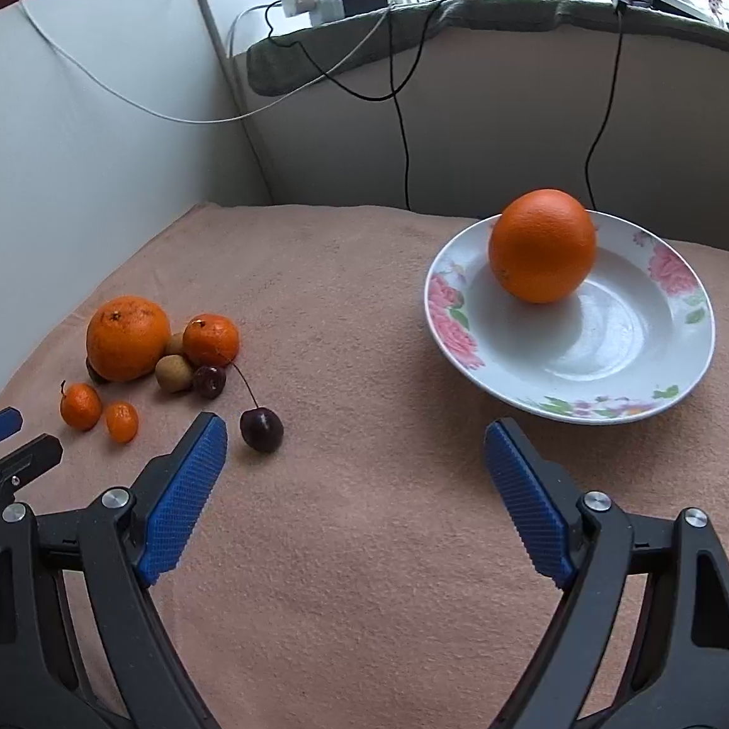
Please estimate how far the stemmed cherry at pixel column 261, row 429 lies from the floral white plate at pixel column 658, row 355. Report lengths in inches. 8.7 inches.
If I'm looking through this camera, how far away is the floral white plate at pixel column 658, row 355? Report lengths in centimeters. 16.3 centimeters.
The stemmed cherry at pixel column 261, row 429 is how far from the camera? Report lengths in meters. 0.195 meters.
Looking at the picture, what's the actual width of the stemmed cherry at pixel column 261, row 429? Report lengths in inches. 0.9 inches.
